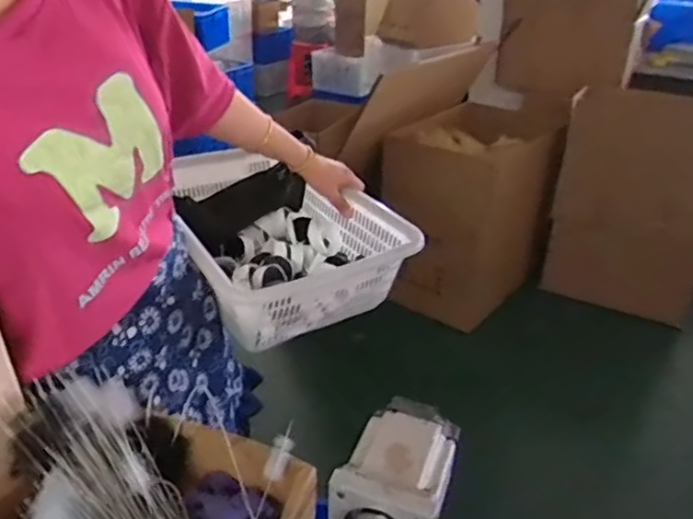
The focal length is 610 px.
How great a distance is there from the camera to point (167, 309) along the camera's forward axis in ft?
2.337

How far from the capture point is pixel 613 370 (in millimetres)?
1948

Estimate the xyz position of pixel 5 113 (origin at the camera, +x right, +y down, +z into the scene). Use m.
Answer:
(-0.269, -0.115, 0.481)

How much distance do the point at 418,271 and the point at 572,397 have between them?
0.670 metres

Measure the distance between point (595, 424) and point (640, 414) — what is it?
0.142 meters

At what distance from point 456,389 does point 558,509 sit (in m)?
0.517

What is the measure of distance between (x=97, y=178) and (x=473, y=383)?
1.859 meters

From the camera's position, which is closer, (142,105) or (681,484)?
(142,105)

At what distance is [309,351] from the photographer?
7.761ft

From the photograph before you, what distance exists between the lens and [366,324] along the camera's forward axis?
7.576 feet

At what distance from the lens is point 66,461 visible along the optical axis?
58.0 centimetres

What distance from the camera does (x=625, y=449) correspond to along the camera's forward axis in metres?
1.938

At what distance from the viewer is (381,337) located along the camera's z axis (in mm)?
2313

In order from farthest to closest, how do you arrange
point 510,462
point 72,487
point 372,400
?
point 372,400, point 510,462, point 72,487

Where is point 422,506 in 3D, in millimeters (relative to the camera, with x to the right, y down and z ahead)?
(58, 188, 465)

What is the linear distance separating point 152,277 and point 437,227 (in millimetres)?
1518

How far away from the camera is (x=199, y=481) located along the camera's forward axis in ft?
2.083

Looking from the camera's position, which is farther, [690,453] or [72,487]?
[690,453]

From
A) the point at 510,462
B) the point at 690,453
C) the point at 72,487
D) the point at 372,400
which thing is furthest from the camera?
the point at 372,400

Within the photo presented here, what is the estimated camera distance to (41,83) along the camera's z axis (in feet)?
1.651

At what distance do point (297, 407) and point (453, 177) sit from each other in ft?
3.600

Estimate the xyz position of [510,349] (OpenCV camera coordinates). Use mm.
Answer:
(572, 313, 2127)

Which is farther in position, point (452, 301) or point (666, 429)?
point (452, 301)
